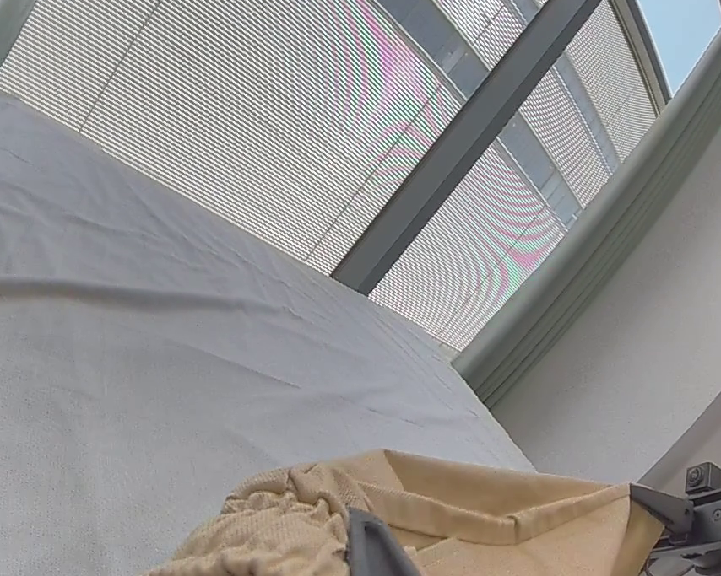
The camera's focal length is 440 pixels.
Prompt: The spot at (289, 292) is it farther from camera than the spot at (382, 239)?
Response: No

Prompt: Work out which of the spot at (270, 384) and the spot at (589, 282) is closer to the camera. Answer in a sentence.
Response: In this photo, of the spot at (270, 384) and the spot at (589, 282), the one closer to the camera is the spot at (270, 384).

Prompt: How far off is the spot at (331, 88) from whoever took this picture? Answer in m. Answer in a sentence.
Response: The spot at (331, 88) is at a depth of 1.25 m.

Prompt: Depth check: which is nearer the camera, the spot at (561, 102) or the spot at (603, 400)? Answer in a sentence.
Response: Of the two, the spot at (561, 102) and the spot at (603, 400), the one nearest the camera is the spot at (561, 102).

